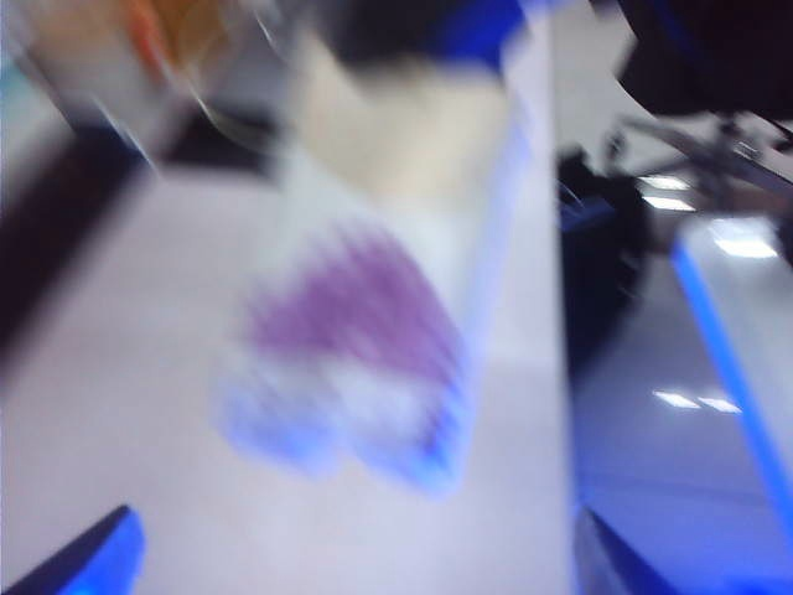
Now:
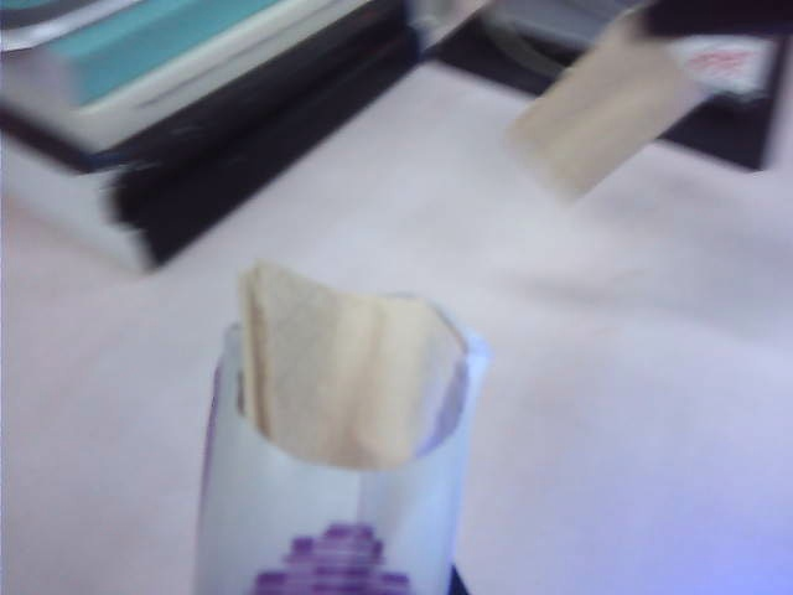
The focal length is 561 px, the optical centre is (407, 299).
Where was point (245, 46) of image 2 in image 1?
out of view
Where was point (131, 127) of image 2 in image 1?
out of view
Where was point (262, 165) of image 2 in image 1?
out of view
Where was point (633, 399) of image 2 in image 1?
[393, 492]
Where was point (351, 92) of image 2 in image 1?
[70, 239]
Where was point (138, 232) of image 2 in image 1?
out of view
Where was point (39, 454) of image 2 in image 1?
out of view
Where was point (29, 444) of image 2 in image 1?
out of view
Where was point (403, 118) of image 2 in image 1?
[139, 244]
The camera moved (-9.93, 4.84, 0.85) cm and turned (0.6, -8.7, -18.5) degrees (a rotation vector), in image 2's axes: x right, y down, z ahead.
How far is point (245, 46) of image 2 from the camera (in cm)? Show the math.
In image 1: out of view, so can't triangulate
Depth: about 32.7 cm
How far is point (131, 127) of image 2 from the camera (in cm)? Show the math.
In image 1: out of view, so can't triangulate
Depth: about 28.0 cm
